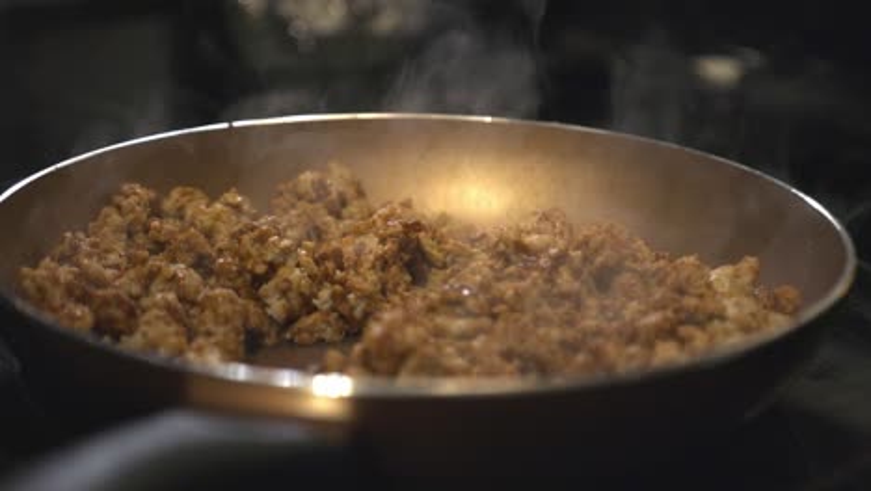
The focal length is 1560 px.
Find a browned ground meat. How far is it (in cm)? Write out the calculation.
Position in the image: (389, 283)
Opposite edges: (21, 272), (791, 311)
Size in pixels = √((791 - 21)² + (311 - 272)²) = 771 px
Actual size ≈ 23.5 cm
Distance = focal length · actual size / size in pixels = 1560 · 23.5 / 771 = 47.5 cm
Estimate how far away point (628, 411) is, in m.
0.376
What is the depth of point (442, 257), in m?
0.501
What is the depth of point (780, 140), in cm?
60.2
